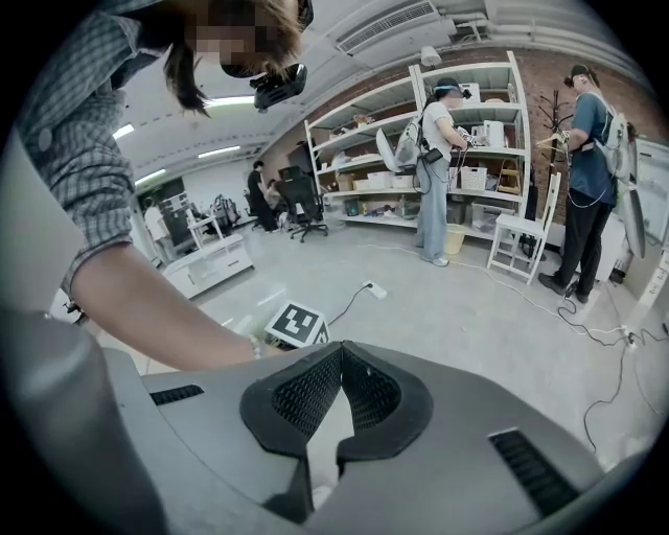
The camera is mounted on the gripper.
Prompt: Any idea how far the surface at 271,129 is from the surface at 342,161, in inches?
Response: About 137.2 inches, straight-line.

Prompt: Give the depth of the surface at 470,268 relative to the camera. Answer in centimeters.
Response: Roughly 114.3 centimeters from the viewpoint.

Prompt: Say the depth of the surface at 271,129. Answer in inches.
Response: Close to 137.4 inches.

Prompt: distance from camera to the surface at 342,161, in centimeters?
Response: I'd estimate 213.2 centimeters.

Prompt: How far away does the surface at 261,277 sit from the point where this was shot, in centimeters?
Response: Around 159.8 centimeters.

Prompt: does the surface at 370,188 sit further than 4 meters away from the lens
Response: no

